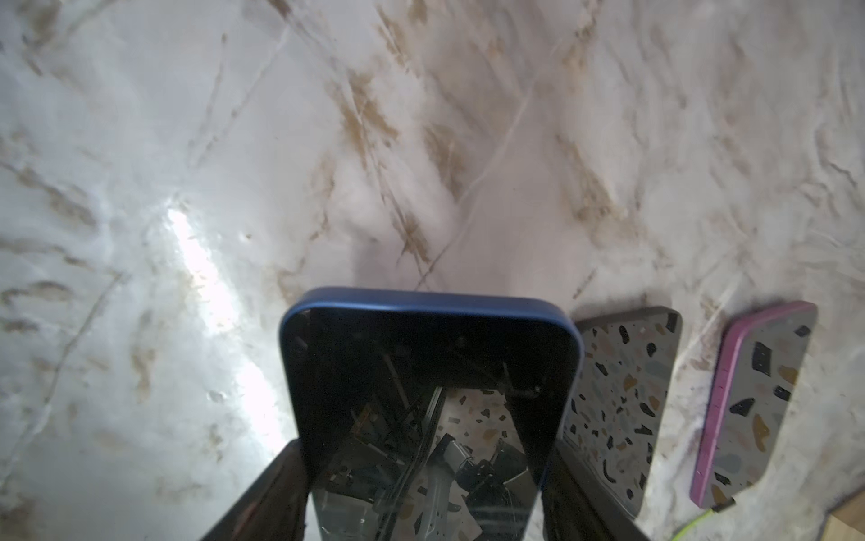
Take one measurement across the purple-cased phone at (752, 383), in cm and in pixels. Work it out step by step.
True size ≈ 14.9 cm
Endpoints: (715, 505), (776, 306)
Size in the image = √((776 - 715)² + (505 - 306)²) = 208 px
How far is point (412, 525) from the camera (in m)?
0.062
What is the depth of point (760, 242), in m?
0.181
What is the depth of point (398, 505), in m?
0.091
